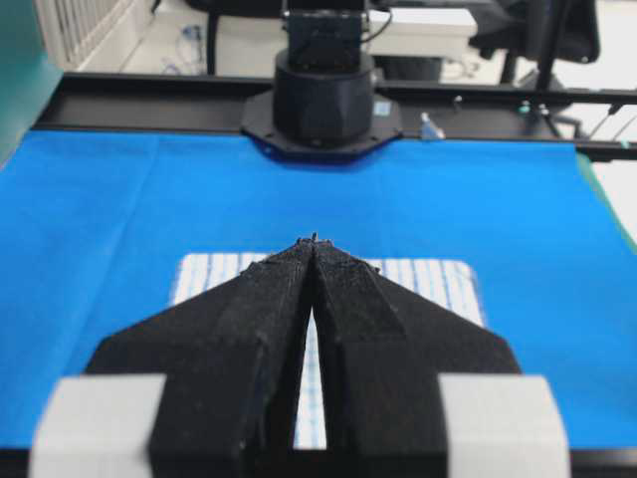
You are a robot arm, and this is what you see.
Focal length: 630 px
1. Estimate how far from the lens the spot at pixel (407, 115) is.
[A] 60 in [B] 32 in
[B]
2. If I'm looking through this camera, how far away is the spot at pixel (384, 238)?
[A] 128 in [B] 74 in [C] 42 in [D] 24 in
[D]
3. The spot at pixel (159, 184) from the spot at pixel (85, 192), distance?
[A] 6 in [B] 3 in
[B]
4. Hey, which is nearer the camera, the spot at pixel (120, 86) or the spot at pixel (85, 192)?
[A] the spot at pixel (120, 86) [B] the spot at pixel (85, 192)
[B]
5. Estimate how far from the lens the spot at pixel (297, 212) is.
[A] 25 in [B] 44 in
[A]
